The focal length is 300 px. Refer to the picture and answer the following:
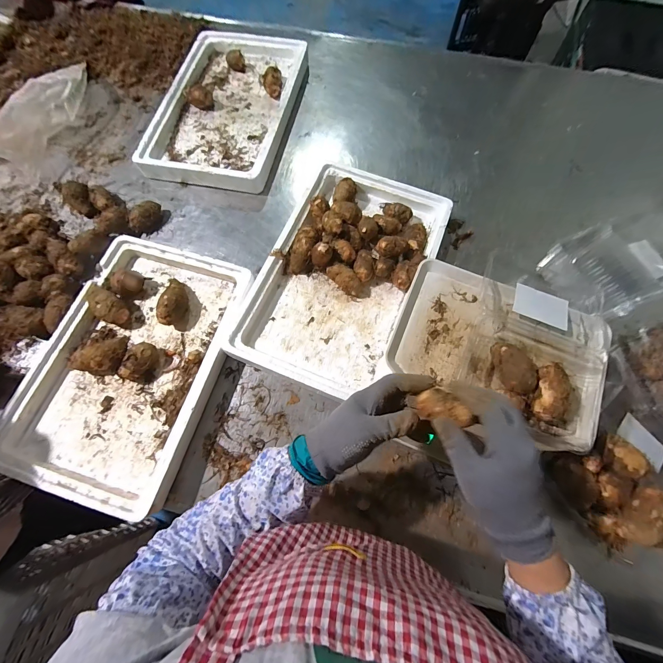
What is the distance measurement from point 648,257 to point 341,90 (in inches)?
32.25

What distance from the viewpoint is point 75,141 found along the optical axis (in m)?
0.767

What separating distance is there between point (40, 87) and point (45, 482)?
2.854ft

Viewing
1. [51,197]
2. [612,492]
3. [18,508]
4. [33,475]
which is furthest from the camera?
[51,197]

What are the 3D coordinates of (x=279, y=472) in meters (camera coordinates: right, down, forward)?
(-0.055, 0.151, 0.323)

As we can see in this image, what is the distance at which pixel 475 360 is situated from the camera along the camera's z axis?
0.445 meters

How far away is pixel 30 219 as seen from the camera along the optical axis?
2.112 feet

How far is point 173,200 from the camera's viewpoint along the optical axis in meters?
0.695

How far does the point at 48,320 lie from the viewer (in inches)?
22.00

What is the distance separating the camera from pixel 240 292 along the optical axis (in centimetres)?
55.7

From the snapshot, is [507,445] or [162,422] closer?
[507,445]

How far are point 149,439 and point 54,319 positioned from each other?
300mm

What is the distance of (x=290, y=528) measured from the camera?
31.0 cm

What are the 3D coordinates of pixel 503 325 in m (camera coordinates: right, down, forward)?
(0.265, -0.009, 0.464)

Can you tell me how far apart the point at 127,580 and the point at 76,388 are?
403 millimetres

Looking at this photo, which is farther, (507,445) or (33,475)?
(33,475)

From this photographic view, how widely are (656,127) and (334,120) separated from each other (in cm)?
80.7

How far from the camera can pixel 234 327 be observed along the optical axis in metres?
0.525

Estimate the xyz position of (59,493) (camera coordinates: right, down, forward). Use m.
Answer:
(-0.410, 0.244, 0.454)

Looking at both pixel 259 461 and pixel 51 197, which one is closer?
pixel 259 461

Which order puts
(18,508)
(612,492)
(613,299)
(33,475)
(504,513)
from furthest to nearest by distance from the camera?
(613,299) → (18,508) → (33,475) → (612,492) → (504,513)

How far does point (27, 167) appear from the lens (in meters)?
0.690

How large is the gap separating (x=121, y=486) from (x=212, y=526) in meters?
0.278
